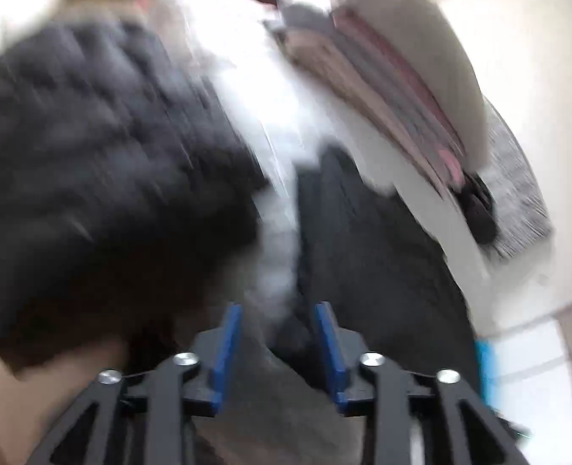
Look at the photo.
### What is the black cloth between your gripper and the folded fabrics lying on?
On a pale grey surface

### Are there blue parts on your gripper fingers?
Yes, both of your gripper fingers have blue parts.

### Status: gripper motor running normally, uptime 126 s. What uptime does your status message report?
126 s

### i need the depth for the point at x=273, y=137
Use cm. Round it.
35 centimetres, roughly.

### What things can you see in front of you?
I can see a large dark puffy item, a black cloth on a pale surface, a stack of folded fabrics, and my two gripper fingers with blue pads.

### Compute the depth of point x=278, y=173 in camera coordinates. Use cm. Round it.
I'd say 32 centimetres.

